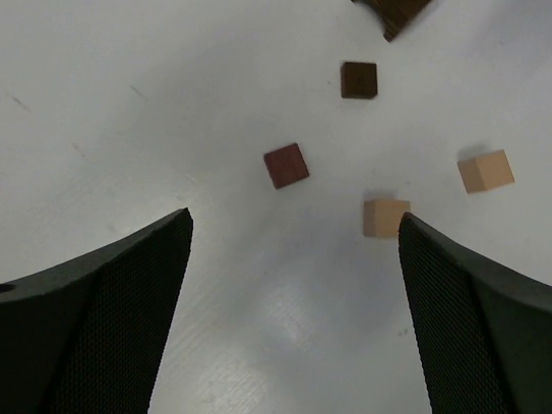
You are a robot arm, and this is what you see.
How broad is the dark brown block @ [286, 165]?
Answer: 0.030 metres
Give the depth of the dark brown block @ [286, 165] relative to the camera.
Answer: That's 0.321 metres.
